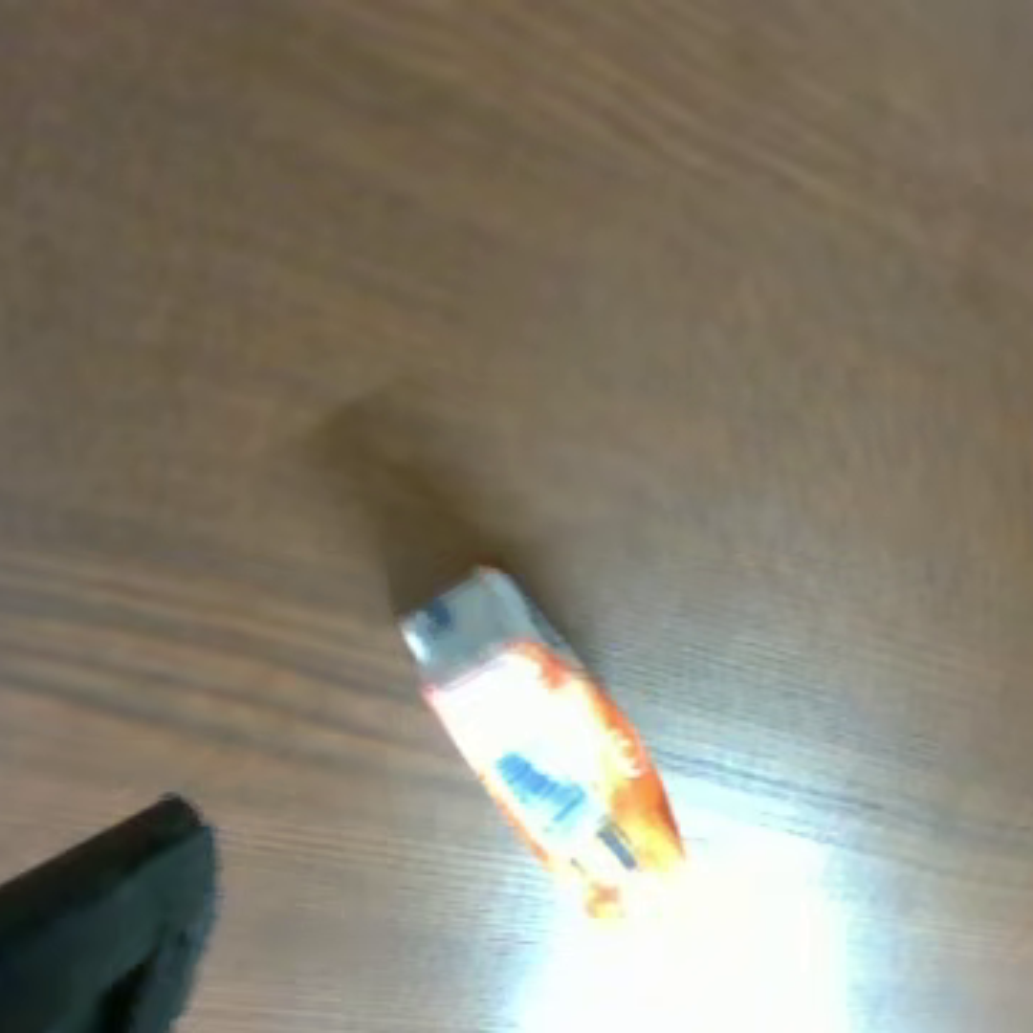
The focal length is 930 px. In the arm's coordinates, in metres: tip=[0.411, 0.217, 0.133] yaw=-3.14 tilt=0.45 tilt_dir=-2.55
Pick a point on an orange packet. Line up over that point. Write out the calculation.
Orange packet: pixel (552, 747)
Spot straight below the gripper: (435, 551)
Offset right in the image ≈ 0.015 m
Offset up in the image ≈ -0.031 m
Image right, in the arm's axes = (cos(yaw), sin(yaw)) = (cos(-3.14), sin(-3.14)) = (-1.000, -0.002)
Image up, in the arm's axes = (-sin(yaw), cos(yaw)) = (0.002, -1.000)
Move = offset right * image right + offset up * image up = 0.015 * (-1.000, -0.002) + (-0.031) * (0.002, -1.000) = (-0.015, 0.031) m
New position = tip + move = (0.411, 0.217) + (-0.015, 0.031) = (0.396, 0.248) m
Length of the move = sqrt((-0.015)^2 + 0.031^2) = 0.034 m
Lined up before moving (within 0.02 m)? 0.034 >= 0.02, so no
